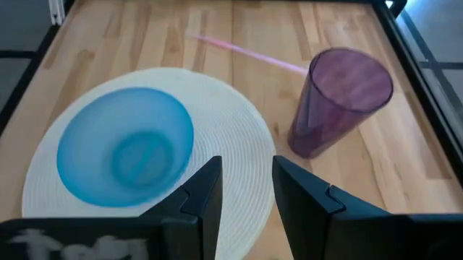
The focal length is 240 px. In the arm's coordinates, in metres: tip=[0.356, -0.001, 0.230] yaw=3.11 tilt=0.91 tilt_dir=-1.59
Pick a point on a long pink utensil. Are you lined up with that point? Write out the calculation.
Long pink utensil: at (218, 42)
Going straight down, the gripper lands at: (240, 237)
Error right in the image: about -0.042 m
Error up in the image: about 0.374 m
Image right, in the arm's axes = (cos(yaw), sin(yaw)) = (cos(3.11), sin(3.11)) = (-1.000, 0.032)
Image up, in the arm's axes = (-sin(yaw), cos(yaw)) = (-0.032, -1.000)
Move = error right * image right + error up * image up = -0.042 * (-1.000, 0.032) + 0.374 * (-0.032, -1.000) = (0.030, -0.375) m
Target = tip + move = (0.356, -0.001) + (0.030, -0.375) = (0.386, -0.376) m
Length of the move = sqrt(0.030^2 + (-0.375)^2) = 0.376 m
Lined up (within 0.02 m)? 0.376 >= 0.02, so no
